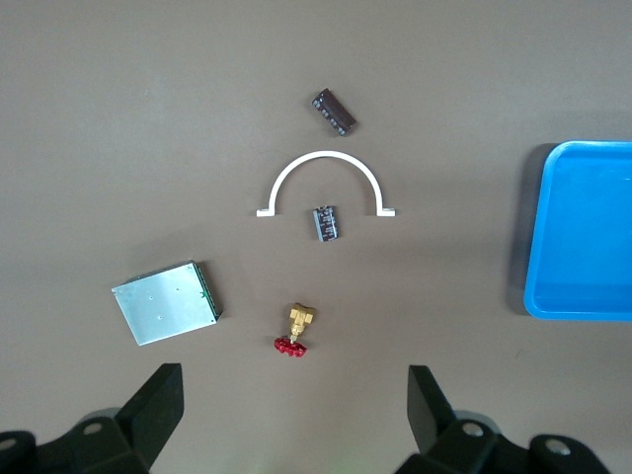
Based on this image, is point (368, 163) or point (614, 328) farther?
point (614, 328)

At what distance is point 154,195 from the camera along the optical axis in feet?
1.86

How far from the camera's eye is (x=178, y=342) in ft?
2.03

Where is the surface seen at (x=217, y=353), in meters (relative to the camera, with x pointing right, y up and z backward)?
(-0.166, -0.182, -0.623)

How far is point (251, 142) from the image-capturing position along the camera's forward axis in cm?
54.9

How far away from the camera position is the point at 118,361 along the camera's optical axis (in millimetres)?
627

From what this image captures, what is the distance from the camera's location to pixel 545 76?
20.78 inches

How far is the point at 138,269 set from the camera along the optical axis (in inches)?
23.28

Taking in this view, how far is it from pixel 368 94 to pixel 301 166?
0.14m

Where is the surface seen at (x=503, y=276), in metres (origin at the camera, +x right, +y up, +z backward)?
(0.286, -0.056, -0.593)

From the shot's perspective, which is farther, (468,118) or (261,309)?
(261,309)

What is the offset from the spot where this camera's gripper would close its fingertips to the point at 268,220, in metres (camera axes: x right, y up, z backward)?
(-0.066, 0.093, -0.410)

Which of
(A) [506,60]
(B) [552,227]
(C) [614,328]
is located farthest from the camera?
(C) [614,328]

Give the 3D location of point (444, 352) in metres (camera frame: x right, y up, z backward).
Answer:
(0.205, -0.181, -0.622)

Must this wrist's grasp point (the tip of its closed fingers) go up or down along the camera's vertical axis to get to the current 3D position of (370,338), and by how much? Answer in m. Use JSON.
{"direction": "down", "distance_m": 0.094}

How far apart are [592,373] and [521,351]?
13.0 centimetres

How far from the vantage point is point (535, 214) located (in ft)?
1.87

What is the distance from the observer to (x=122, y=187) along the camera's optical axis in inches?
22.18

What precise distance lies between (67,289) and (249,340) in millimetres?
297

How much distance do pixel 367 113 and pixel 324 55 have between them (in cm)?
9.7

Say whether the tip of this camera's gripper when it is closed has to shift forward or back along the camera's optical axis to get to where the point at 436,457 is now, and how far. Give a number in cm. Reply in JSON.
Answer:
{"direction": "back", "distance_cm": 7.5}

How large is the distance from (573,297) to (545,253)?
0.286 feet

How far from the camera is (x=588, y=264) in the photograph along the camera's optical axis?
0.58 m

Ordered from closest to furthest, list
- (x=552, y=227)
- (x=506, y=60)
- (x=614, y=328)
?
(x=506, y=60) < (x=552, y=227) < (x=614, y=328)

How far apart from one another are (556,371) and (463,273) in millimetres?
242

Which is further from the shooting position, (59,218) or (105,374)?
(105,374)

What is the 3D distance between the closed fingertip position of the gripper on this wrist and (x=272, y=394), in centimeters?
51.9
